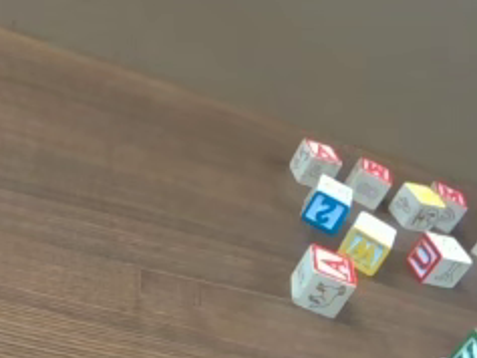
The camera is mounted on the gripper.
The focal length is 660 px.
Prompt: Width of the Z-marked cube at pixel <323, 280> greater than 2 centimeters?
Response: yes

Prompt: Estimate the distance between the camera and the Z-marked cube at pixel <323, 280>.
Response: 40.7 centimeters

